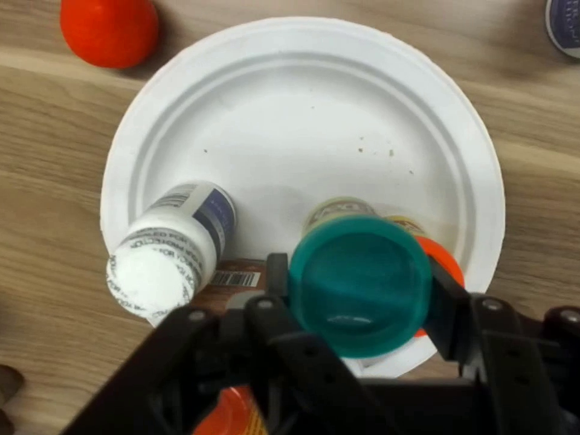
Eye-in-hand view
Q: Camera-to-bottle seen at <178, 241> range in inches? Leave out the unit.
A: 7.5
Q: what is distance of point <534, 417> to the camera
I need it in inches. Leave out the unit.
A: 3.0
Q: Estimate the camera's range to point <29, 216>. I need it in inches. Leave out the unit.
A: 11.1
